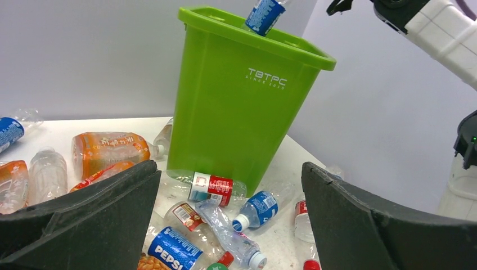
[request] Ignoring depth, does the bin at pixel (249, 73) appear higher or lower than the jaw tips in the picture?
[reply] Higher
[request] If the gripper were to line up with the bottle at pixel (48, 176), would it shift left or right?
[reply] Left
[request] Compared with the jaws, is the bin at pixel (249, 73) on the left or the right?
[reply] Right
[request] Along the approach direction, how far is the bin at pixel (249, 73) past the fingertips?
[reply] 293 millimetres
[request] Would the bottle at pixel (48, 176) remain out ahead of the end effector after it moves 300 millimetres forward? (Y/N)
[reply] N
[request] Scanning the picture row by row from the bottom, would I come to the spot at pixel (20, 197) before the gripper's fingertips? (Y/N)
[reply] Y
